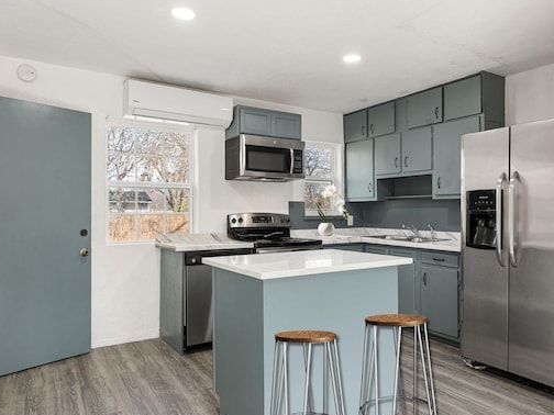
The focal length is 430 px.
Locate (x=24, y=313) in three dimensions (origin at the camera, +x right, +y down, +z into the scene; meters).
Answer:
(-1.92, 0.81, 3.29)

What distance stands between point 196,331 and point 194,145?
1.86m

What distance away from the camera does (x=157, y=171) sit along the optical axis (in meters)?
4.26

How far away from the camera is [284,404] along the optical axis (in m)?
2.07

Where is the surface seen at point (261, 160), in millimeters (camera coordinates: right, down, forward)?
(-161, -474, 4375)

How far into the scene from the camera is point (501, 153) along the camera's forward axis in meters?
2.98

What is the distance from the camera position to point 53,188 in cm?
344

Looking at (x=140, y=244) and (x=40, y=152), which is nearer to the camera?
(x=40, y=152)

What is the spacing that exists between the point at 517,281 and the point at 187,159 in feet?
10.3

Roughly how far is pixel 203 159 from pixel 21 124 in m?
1.66

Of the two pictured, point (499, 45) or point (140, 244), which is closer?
point (499, 45)

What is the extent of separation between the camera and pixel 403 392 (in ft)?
9.15

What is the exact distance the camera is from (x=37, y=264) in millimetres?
3362

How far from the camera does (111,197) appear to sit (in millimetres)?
4003

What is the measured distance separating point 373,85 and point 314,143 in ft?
4.00

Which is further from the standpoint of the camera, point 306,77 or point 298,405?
point 306,77

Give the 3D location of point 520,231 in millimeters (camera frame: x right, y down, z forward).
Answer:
(1618, 157, 2842)

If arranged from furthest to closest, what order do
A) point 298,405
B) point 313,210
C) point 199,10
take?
point 313,210 > point 199,10 > point 298,405

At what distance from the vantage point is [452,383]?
2954 mm

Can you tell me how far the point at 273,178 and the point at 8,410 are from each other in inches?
115

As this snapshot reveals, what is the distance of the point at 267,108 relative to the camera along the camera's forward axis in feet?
15.9

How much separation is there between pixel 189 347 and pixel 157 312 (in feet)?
2.12

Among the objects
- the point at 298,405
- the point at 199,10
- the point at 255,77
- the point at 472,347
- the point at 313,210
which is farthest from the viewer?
the point at 313,210
